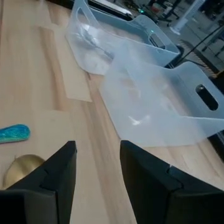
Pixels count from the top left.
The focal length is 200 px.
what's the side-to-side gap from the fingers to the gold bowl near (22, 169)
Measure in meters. left: 0.064 m
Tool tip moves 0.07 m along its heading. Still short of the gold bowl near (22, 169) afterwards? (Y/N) N
